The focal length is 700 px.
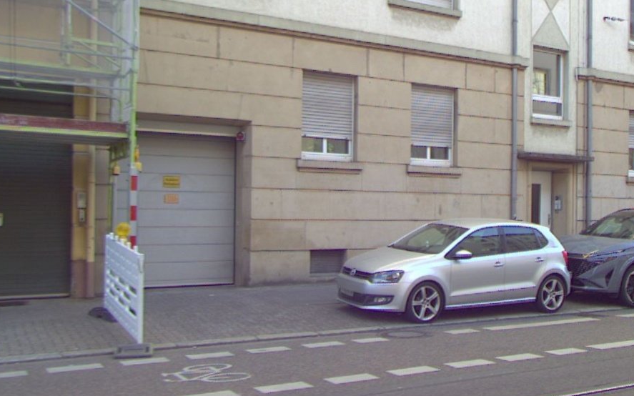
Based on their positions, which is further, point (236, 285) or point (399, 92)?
point (399, 92)

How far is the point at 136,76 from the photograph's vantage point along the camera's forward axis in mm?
11933

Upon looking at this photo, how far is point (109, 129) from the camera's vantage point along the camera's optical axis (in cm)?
1007

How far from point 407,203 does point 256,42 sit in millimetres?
4328

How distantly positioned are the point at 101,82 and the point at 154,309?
12.8ft

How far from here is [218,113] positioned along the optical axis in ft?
41.5

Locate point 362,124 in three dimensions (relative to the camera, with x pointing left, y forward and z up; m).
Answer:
(-0.91, 13.86, 1.40)

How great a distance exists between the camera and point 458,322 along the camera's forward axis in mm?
9541

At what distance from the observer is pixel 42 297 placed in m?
11.1

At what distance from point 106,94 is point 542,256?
289 inches

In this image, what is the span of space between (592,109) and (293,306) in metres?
10.2

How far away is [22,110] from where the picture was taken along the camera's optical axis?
11.3 m

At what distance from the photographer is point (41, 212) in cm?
1146

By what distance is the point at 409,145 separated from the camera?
49.0 ft

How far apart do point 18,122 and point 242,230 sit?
4.42 m

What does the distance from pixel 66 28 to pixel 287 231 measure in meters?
4.97

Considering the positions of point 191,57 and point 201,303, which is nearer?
point 201,303

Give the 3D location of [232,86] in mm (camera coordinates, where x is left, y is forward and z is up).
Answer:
(1466, 12663, 1893)

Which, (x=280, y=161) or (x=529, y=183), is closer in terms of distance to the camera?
(x=280, y=161)

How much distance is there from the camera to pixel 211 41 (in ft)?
41.0

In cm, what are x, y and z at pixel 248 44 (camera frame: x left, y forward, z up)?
(121, 1278, 264)

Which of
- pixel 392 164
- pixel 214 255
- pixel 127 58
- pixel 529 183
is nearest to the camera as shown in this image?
pixel 127 58

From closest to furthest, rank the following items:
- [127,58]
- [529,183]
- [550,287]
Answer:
[127,58], [550,287], [529,183]
